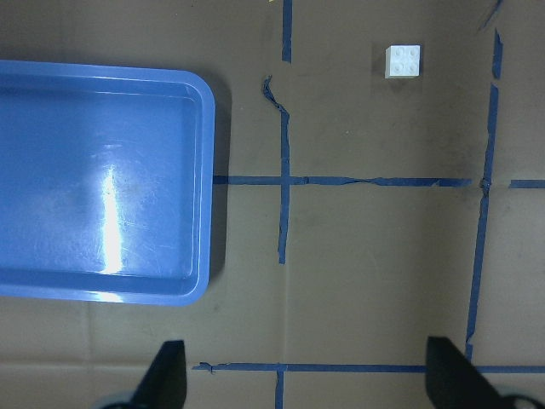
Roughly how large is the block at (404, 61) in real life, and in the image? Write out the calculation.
True span ≈ 3.6 cm
Edges: (386, 61), (419, 61)
Apparent span = 419 - 386 = 33 px
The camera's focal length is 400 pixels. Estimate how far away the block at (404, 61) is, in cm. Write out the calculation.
Depth = focal length * true span / apparent span = 400 * 3.6 / 33 = 43.6 cm
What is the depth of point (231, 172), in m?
0.47
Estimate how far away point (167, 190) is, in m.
0.47
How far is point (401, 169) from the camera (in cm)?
46.5
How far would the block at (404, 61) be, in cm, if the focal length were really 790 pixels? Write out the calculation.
Depth = focal length * true span / apparent span = 790 * 3.6 / 33 = 86.2 cm
